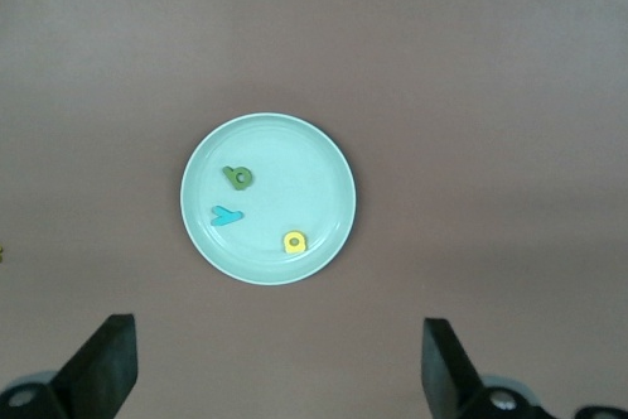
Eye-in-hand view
Measured at the fingertips, my distance to the pale mint-green plate at pixel <325, 168> is 401 mm.
